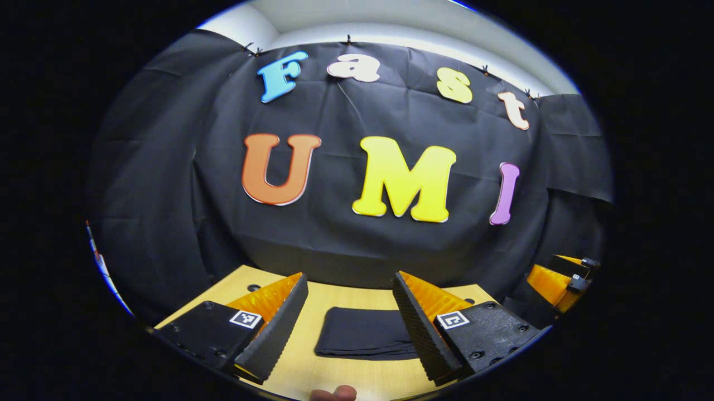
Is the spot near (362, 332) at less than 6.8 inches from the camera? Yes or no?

no

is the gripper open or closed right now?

open

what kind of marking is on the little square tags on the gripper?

they have blocky black and white patterns, like printed tracking markers.

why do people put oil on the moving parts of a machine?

it cuts down friction so the parts move smoothly and wear out more slowly.

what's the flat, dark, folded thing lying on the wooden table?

a folded black cloth

